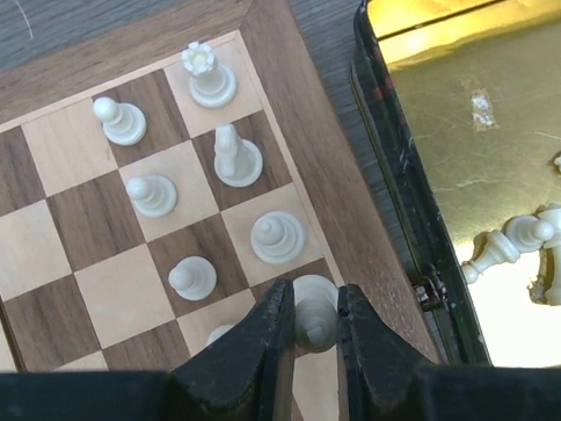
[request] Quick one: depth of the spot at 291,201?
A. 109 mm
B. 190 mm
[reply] B.
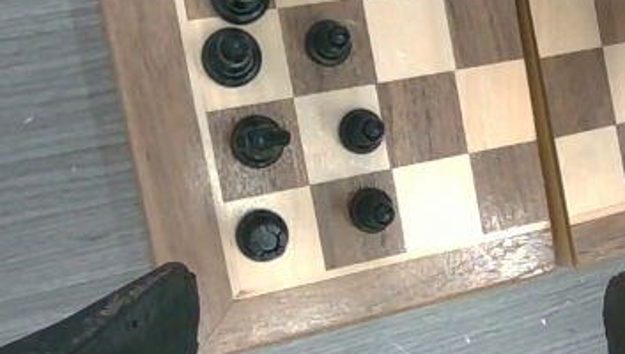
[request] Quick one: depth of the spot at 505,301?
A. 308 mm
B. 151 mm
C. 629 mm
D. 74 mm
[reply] A.
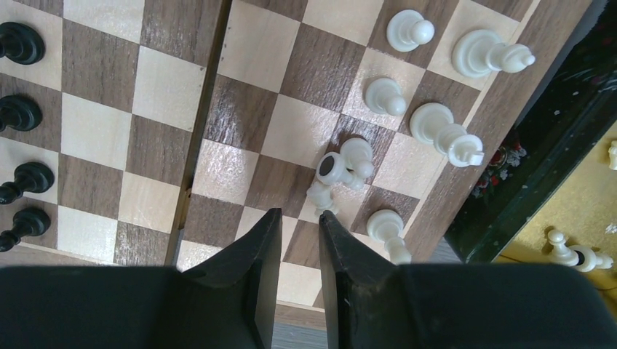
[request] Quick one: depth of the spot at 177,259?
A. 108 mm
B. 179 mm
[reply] B.
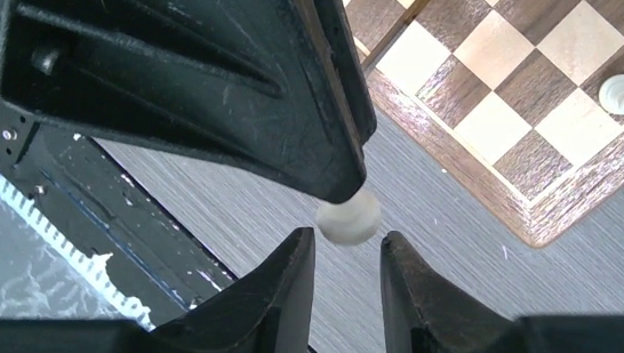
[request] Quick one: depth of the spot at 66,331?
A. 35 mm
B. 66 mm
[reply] A.
